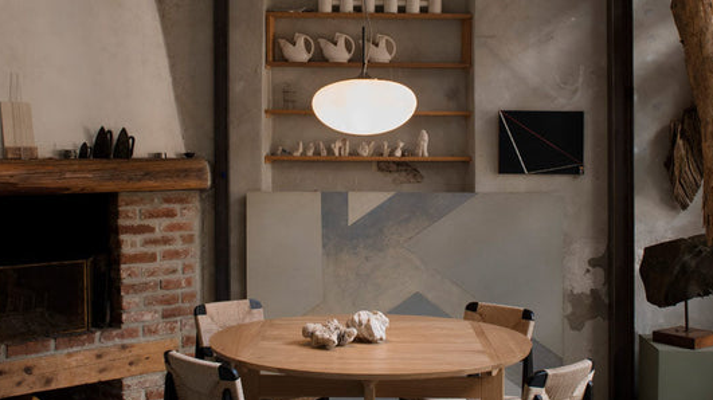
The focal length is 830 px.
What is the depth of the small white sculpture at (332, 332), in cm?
303.1
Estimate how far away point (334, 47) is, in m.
4.871
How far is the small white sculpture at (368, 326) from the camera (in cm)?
311.9
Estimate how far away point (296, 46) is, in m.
4.867
